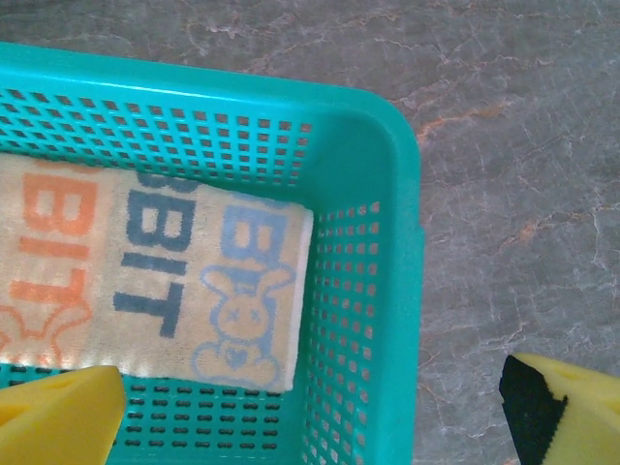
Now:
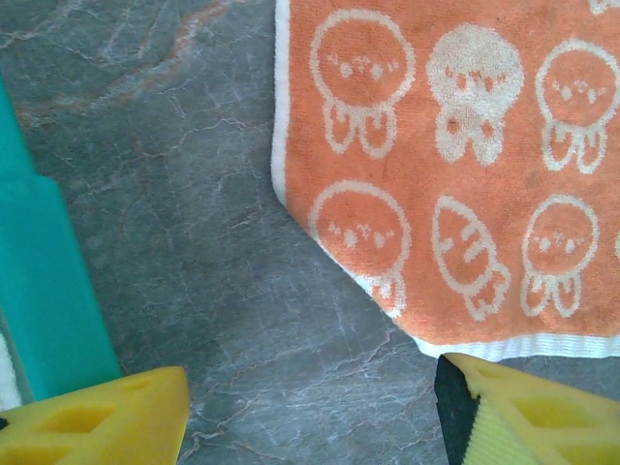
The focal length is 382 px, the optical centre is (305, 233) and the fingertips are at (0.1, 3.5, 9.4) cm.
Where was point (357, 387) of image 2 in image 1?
[500, 360]
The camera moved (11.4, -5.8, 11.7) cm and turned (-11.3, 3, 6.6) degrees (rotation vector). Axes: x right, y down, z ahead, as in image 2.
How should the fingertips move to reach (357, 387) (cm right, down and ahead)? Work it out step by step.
In image 1: (500, 360)
Lens distortion: small
With the camera's turn undone = (500, 360) rotated by (11.3, -3, -6.6) degrees = (477, 258)
Shift in y = 258 − 387 = -129 px
Pixels from centre = 258 − 233 = 25 px
Depth = (focal length × move down − pixels from centre × move ahead) / shift = (382 × (-5.8) − 25 × 11.7) / (-129) = (-2215.6 − 292.5) / (-129) = -2508.1 / (-129) = 19.4 cm
Right of the camera = (x − centre x) × depth / focal length = (357 − 305) × 19.4 / 382 = 2.6 cm
Down from the camera = (y − centre y) × depth / focal length = (387 − 233) × 19.4 / 382 = 7.8 cm
From the fingertips = (right, down, depth) − fingertips = (2.6, 7.8, 19.4) − (0.1, 3.5, 9.4) = (2.5, 4.3, 10.0) cm
Would closing now pinch that exact spot? no
